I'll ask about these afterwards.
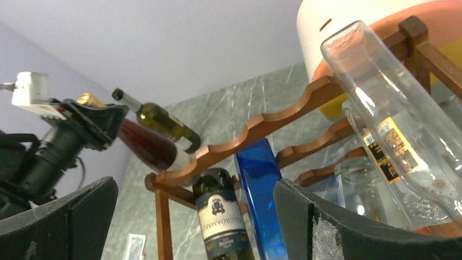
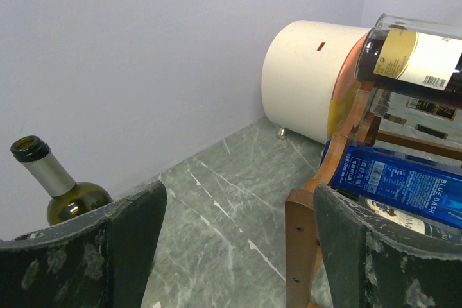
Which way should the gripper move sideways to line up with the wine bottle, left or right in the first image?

left

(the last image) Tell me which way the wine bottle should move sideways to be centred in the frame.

left

